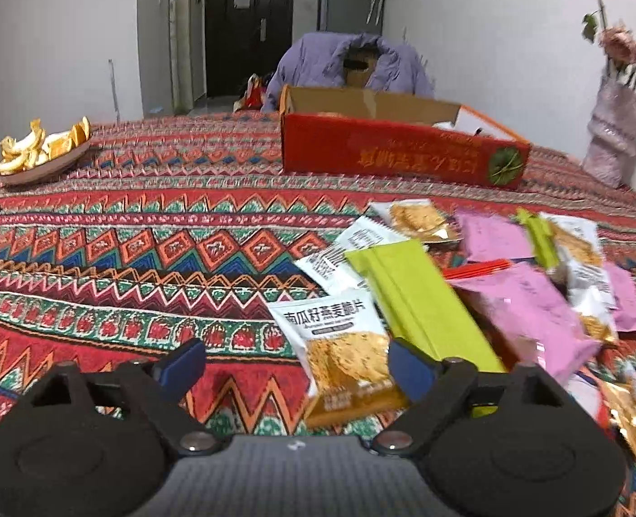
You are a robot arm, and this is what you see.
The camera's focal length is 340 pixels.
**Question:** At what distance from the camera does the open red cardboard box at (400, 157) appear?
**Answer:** 37.4 cm.

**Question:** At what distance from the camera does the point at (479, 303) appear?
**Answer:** 17.1 cm.

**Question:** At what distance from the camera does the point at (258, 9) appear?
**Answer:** 357.5 cm.

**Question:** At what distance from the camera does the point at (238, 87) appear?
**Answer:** 423.9 cm.

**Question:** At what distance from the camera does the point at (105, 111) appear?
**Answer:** 221.3 cm.

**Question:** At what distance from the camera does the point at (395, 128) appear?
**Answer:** 35.0 cm.

